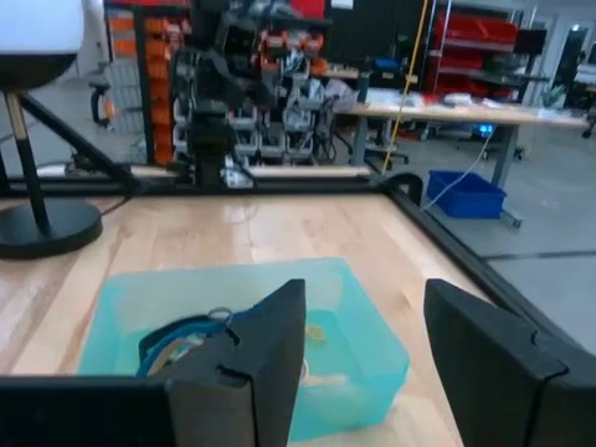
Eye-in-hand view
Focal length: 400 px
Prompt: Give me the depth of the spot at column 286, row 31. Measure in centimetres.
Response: 214 centimetres

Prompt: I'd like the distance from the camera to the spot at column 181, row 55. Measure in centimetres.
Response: 56 centimetres

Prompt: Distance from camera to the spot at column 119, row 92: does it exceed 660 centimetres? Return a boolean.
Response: false

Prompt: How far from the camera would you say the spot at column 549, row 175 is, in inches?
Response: 151 inches

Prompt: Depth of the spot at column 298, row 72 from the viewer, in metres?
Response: 2.20 metres

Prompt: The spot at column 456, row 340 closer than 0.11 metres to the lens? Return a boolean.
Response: true

